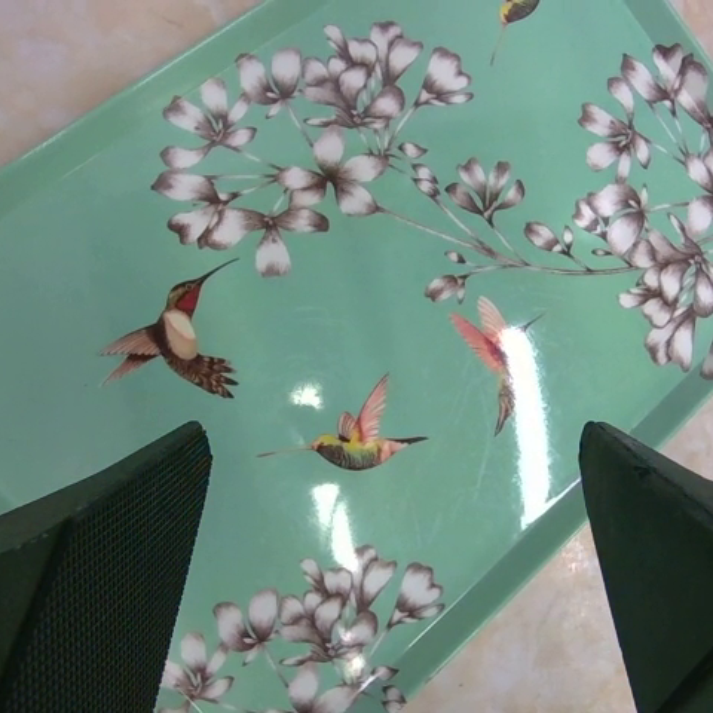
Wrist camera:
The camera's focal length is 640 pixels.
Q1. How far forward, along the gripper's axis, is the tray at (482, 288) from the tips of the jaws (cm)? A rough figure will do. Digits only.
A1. 17

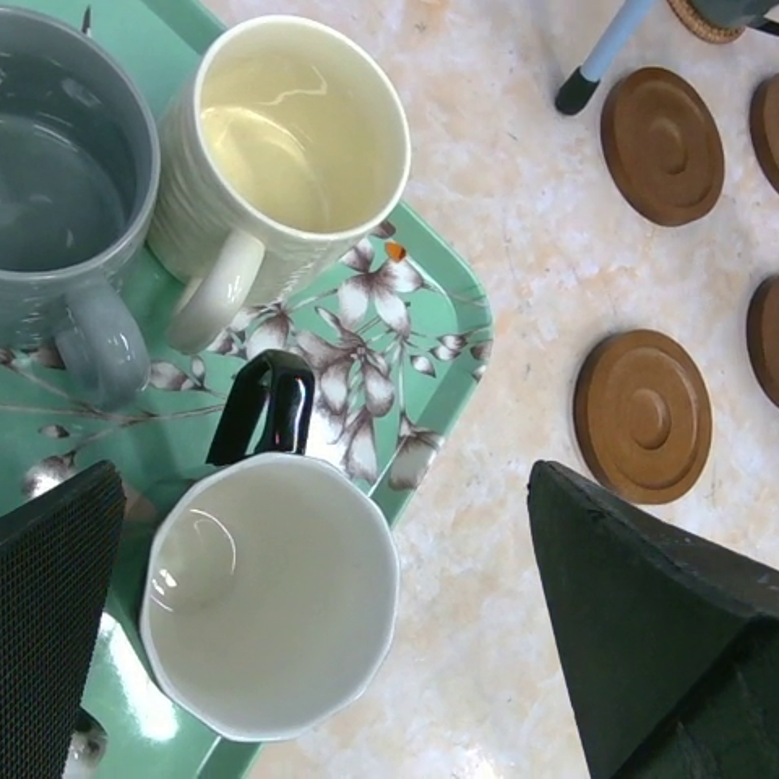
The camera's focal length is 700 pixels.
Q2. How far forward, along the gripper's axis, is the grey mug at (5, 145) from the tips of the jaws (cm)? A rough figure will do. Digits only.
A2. 18

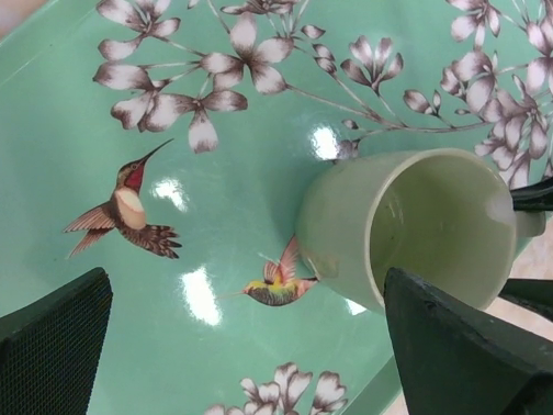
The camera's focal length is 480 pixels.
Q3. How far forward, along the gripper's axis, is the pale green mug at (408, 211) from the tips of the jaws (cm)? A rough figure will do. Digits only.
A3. 12

